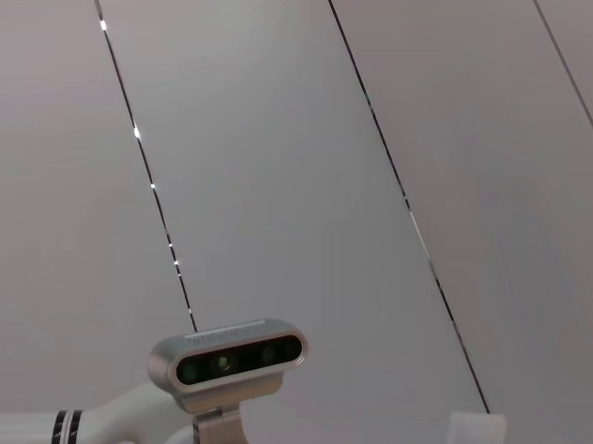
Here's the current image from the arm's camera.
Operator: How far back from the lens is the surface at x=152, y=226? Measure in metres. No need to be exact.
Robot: 0.88 metres
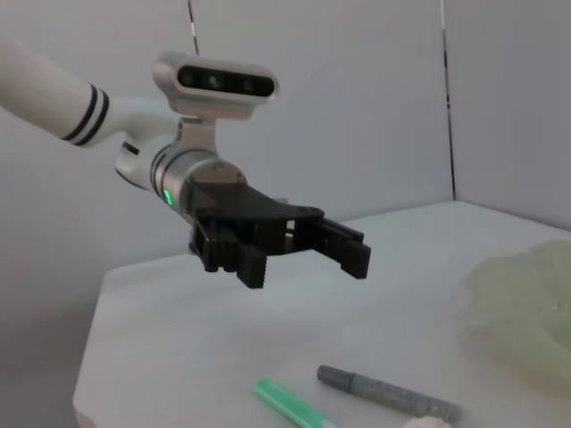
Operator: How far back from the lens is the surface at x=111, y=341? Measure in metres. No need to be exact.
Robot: 0.56 metres
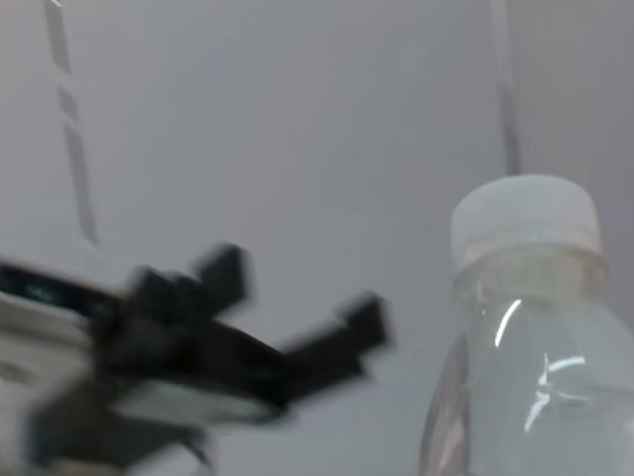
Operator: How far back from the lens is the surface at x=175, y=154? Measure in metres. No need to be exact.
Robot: 0.85 metres
